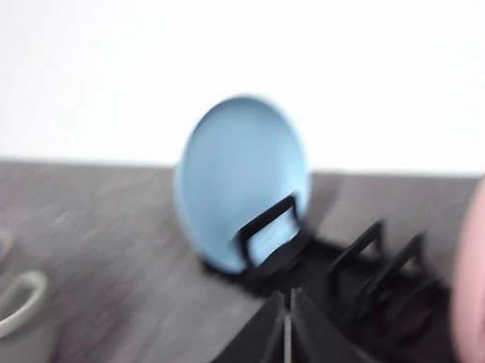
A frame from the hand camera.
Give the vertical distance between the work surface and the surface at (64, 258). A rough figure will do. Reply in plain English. It's 0 cm up.
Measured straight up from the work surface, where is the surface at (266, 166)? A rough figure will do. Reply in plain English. Its height is 10 cm.
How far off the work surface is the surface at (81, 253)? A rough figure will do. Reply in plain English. Its height is 0 cm.
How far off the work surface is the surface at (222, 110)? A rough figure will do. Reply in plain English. It's 19 cm up.
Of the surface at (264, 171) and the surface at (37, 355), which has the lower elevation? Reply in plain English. The surface at (37, 355) is lower.
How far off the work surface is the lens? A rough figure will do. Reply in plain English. It's 34 cm up.
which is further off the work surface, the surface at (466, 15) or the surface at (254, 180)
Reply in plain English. It's the surface at (466, 15).
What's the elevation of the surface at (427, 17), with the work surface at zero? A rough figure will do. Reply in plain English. It's 24 cm up.
